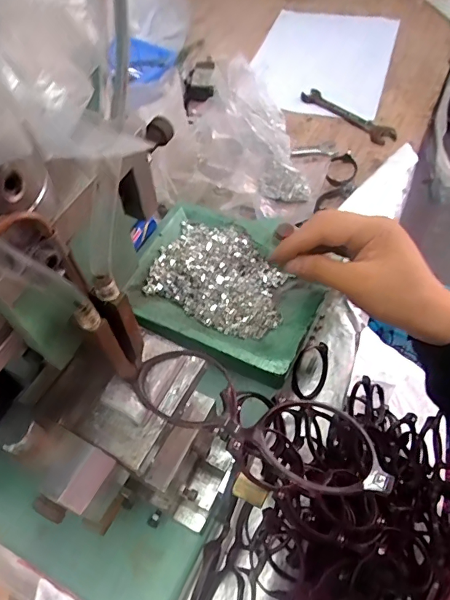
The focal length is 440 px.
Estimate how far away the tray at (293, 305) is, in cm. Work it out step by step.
Opposite edges: (145, 243), (312, 324)
Real span: about 19.4 cm
Apparent span = sqrt((312 - 145)^2 + (324 - 243)^2) = 186 px
Depth = focal length * real span / apparent span = 440 * 19.4 / 186 = 45.9 cm
